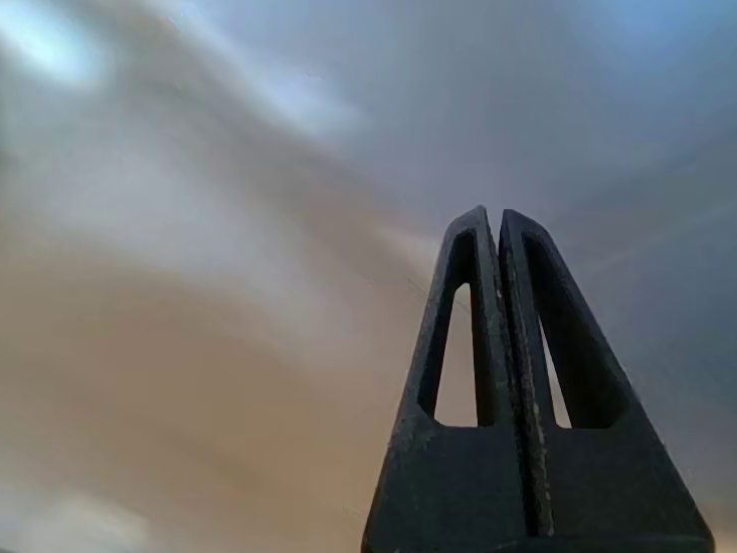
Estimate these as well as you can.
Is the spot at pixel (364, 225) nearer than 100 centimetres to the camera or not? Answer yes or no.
yes
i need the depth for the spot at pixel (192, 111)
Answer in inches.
20.3 inches
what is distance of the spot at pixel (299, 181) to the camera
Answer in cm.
55.5 centimetres
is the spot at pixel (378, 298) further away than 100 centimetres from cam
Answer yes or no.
no
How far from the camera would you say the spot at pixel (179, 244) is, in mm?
629 millimetres
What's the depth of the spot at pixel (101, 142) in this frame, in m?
0.554 metres
